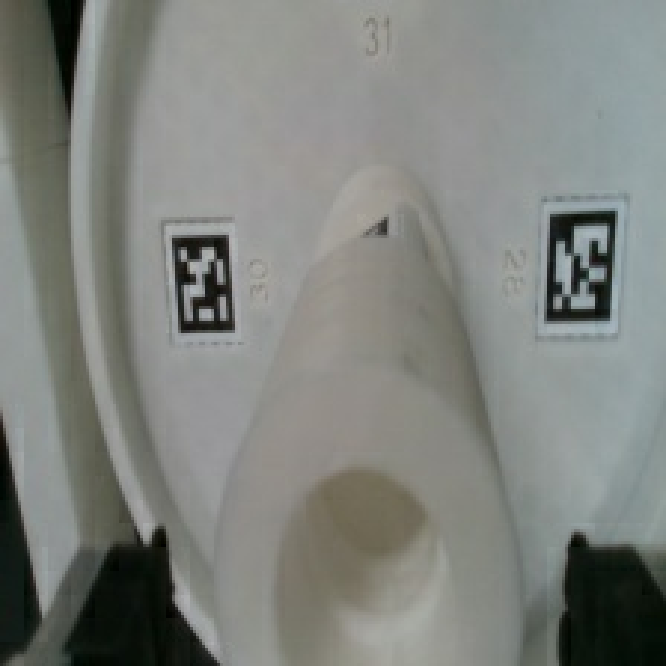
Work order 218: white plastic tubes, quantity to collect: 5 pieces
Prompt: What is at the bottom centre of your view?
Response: The open end of a white cylinder

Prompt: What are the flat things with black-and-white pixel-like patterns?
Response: They are printed fiducial marker tags.

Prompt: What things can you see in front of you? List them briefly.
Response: A white disc, a hollow white cylinder, black-and-white tags, black gripper tips

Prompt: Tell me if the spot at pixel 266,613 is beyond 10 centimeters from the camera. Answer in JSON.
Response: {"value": false}

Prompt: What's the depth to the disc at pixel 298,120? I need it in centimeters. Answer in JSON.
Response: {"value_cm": 15.4}

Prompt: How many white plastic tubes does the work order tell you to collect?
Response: 5 pieces

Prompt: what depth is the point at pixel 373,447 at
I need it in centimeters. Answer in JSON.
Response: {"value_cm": 6.1}

